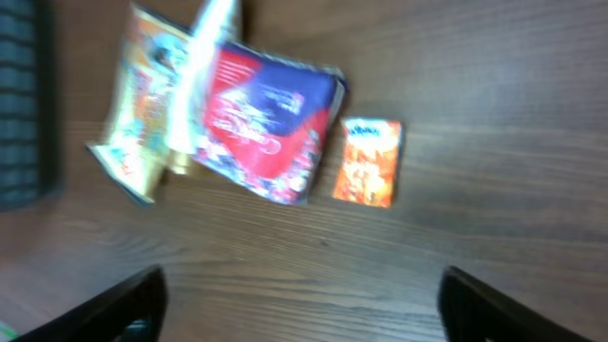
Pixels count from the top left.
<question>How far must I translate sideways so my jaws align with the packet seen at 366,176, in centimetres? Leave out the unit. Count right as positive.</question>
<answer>5.4</answer>
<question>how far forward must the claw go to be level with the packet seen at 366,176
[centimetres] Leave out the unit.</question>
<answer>16.6</answer>
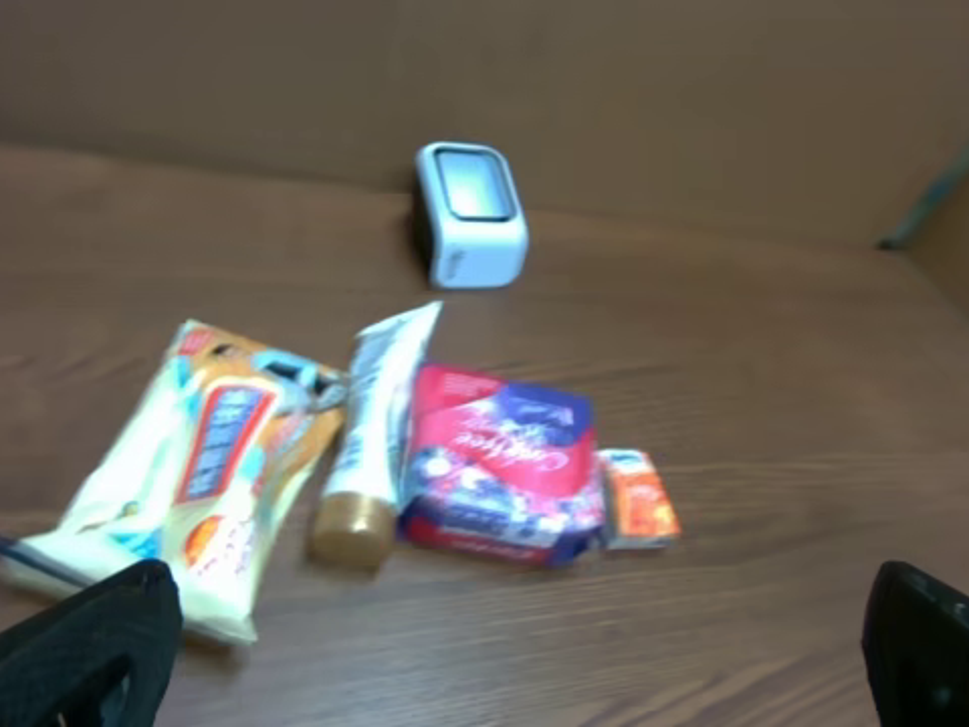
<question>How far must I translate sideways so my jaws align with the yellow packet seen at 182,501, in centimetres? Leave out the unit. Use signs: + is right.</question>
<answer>-18.6</answer>
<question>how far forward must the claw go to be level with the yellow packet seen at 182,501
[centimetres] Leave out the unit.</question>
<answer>22.8</answer>
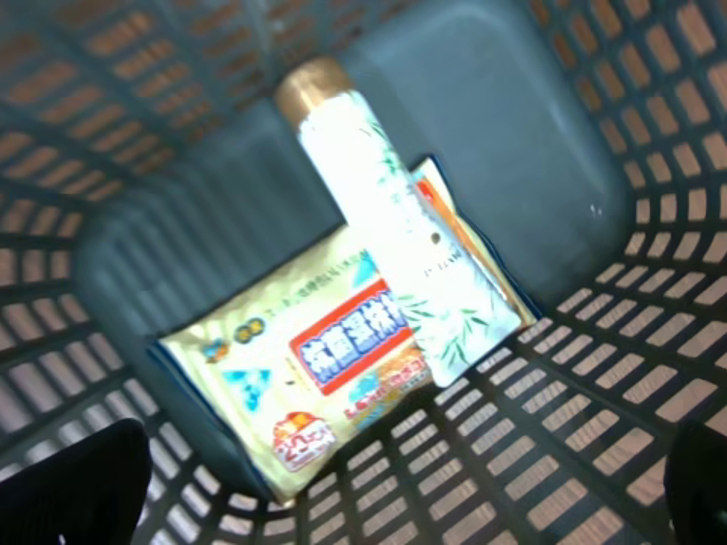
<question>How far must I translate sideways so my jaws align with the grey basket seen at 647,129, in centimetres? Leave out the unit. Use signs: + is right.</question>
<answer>16.6</answer>
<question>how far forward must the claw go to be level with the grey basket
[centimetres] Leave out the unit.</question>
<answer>26.5</answer>
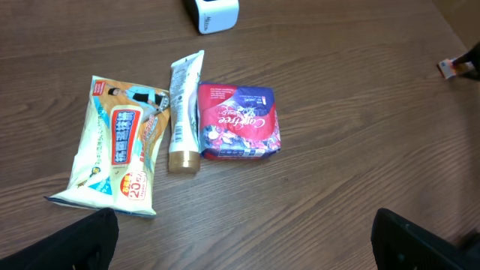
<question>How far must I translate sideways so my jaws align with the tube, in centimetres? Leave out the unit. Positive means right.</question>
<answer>-8.3</answer>
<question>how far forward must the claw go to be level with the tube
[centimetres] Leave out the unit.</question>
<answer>23.8</answer>
